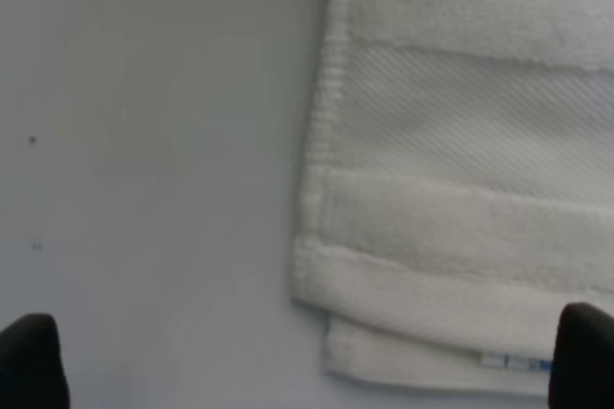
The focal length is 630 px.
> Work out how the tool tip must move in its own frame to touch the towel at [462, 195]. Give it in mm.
Right: 36 mm; up: 12 mm; forward: 28 mm.
